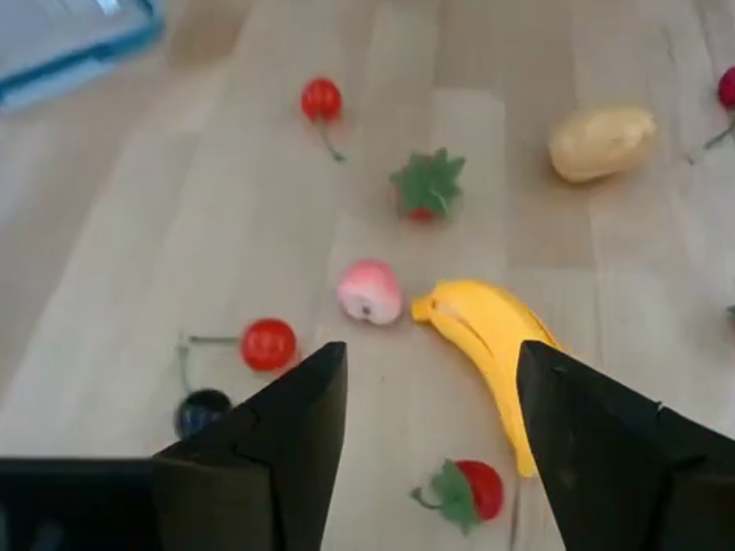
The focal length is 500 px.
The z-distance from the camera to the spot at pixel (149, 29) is 35.1 cm.
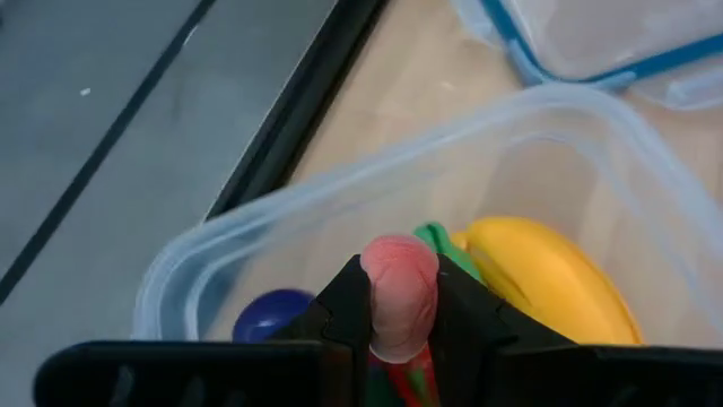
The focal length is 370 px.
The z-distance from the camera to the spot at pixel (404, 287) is 8.5 cm.
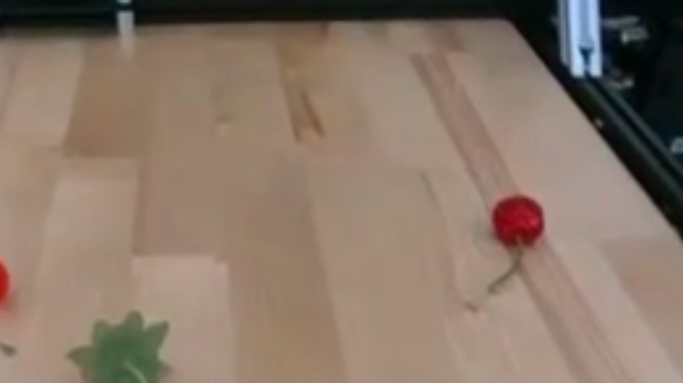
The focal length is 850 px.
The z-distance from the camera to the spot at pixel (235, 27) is 68.0 cm.
